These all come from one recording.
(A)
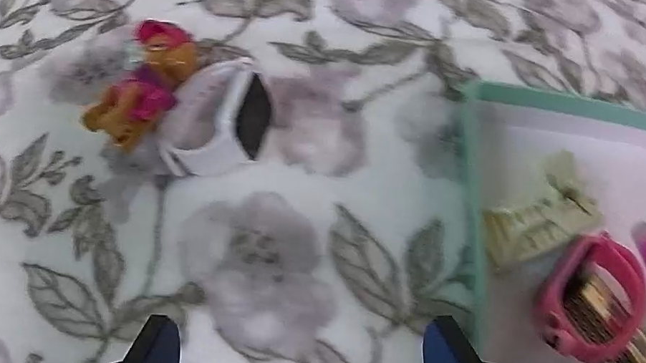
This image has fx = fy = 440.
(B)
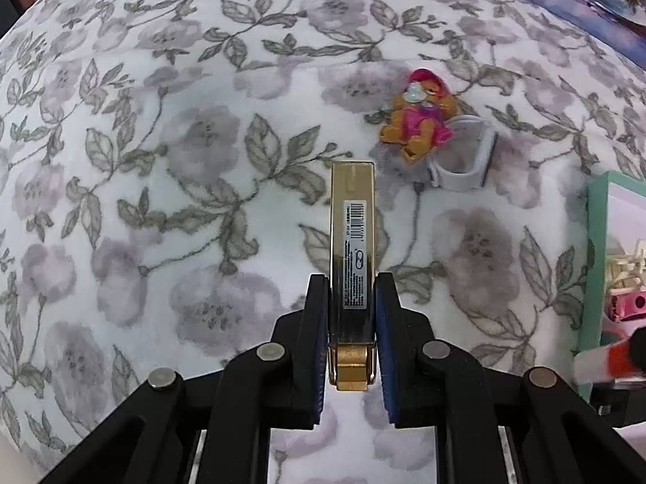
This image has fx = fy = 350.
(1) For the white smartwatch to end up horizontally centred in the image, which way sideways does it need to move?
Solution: Left
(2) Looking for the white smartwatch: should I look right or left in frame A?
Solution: Left
